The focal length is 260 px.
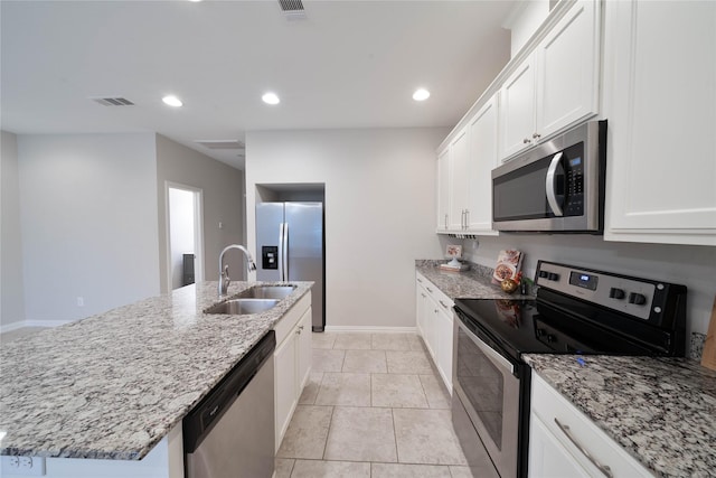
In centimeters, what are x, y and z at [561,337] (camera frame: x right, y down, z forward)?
(90, 44, 113)

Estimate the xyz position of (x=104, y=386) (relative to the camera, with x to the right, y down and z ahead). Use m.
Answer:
(-0.78, 0.46, 0.79)

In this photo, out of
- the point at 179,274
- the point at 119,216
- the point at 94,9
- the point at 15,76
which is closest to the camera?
the point at 94,9

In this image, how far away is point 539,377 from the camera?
92 cm

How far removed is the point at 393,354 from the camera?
2832 mm

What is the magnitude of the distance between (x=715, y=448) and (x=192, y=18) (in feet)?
9.32

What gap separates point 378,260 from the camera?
3.42 meters

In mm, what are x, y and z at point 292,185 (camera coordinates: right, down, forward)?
(-926, -760, 3615)

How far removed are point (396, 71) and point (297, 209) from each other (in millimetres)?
1949

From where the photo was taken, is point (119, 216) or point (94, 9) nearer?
point (94, 9)

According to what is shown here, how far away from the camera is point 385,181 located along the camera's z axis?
337cm

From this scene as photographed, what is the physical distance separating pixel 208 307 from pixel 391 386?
1635 mm

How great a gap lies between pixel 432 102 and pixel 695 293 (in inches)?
96.1

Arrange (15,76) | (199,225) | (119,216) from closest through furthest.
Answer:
(15,76), (119,216), (199,225)

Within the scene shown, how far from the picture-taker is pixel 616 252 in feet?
4.11

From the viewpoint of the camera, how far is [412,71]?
218 cm

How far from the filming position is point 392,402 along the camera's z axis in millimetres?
2047

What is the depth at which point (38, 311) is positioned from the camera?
3.70m

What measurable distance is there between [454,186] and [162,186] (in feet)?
13.3

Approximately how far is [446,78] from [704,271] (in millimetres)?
2120

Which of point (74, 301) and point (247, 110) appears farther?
point (74, 301)

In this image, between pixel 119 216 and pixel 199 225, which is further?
pixel 199 225

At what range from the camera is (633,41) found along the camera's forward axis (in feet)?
2.77
